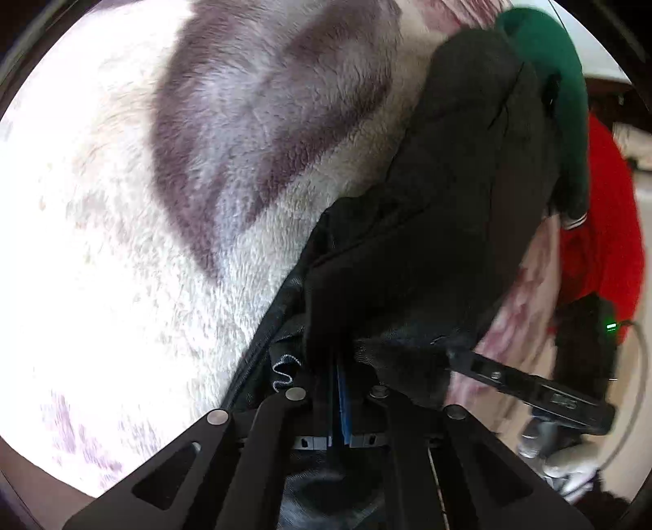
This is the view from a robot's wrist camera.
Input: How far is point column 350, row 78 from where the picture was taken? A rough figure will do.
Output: About 13 centimetres.
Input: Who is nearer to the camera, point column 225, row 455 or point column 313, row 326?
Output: Point column 225, row 455.
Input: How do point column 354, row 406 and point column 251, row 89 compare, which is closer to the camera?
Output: Point column 354, row 406.
